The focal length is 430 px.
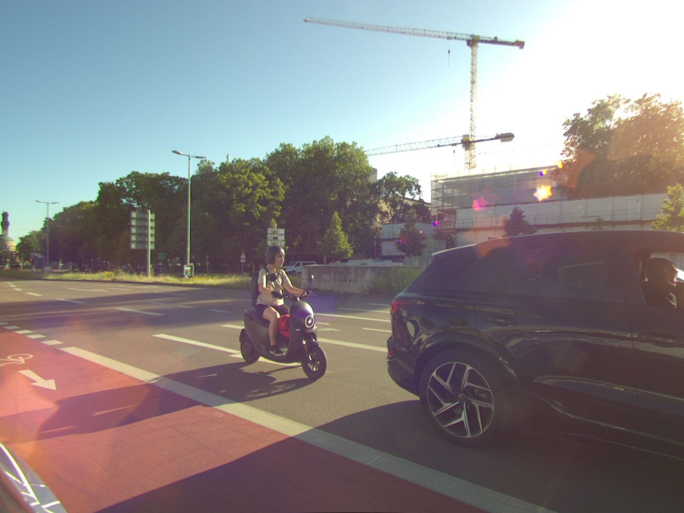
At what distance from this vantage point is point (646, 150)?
1823 inches

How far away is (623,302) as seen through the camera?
2.71 metres

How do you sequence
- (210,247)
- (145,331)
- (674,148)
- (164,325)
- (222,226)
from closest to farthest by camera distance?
(145,331), (164,325), (674,148), (210,247), (222,226)

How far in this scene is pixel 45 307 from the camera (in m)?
15.3

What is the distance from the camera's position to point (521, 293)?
10.2 ft

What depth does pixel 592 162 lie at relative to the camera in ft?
177

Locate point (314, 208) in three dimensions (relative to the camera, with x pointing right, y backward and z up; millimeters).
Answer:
(-4768, -73767, 8019)

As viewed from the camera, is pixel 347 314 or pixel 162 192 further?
pixel 162 192

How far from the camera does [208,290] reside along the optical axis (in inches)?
879

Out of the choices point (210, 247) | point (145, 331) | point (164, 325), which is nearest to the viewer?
point (145, 331)

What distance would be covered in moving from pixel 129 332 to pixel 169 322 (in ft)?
5.22

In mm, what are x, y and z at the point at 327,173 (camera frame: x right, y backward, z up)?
(-2684, -79786, 15153)

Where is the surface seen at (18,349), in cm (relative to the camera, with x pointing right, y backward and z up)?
(-568, -767, -159)

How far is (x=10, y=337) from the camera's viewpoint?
29.2ft

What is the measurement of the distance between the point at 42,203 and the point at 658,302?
194 feet

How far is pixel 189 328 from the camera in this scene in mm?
9750

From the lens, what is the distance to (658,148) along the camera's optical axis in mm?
45861

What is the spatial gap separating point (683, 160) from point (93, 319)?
59.0 meters

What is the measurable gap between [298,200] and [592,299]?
231 feet

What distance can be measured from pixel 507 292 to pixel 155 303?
15.3 m

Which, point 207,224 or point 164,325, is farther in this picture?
point 207,224

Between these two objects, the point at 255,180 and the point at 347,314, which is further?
the point at 255,180

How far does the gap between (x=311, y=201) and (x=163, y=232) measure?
28496mm
